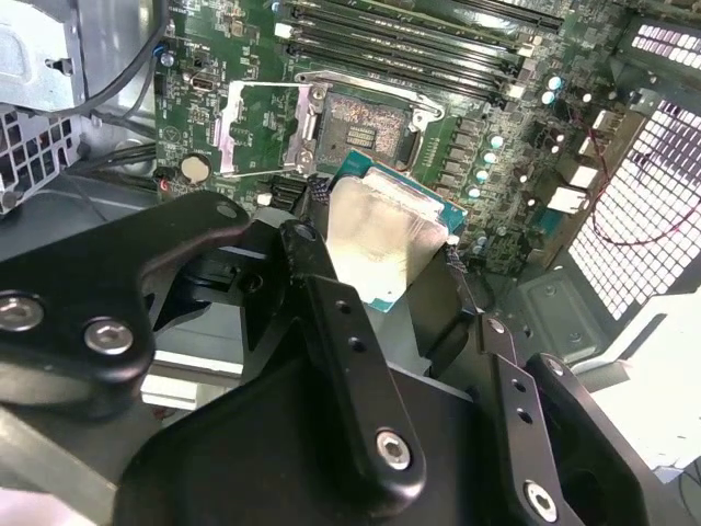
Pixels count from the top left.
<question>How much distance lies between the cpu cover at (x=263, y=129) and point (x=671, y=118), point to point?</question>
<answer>0.251 m.</answer>
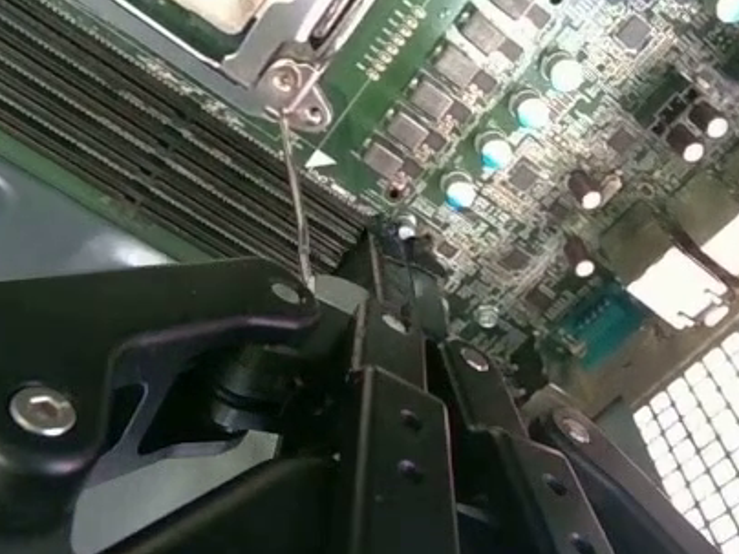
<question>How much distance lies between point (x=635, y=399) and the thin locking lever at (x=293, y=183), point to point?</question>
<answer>0.115 m.</answer>
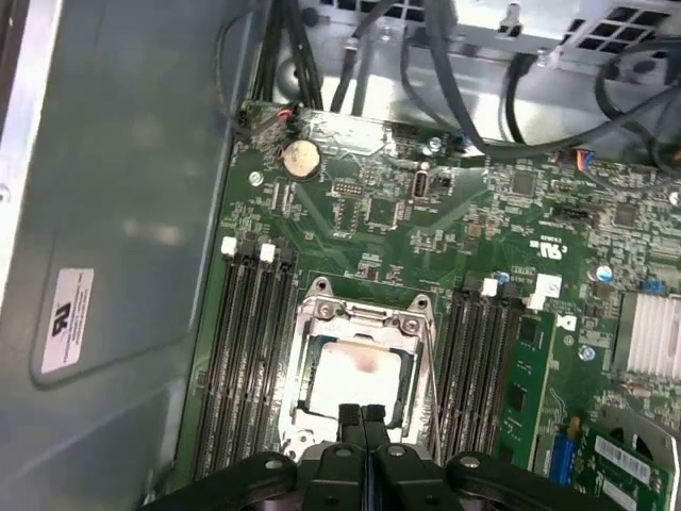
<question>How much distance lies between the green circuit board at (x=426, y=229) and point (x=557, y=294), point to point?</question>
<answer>0.079 m.</answer>
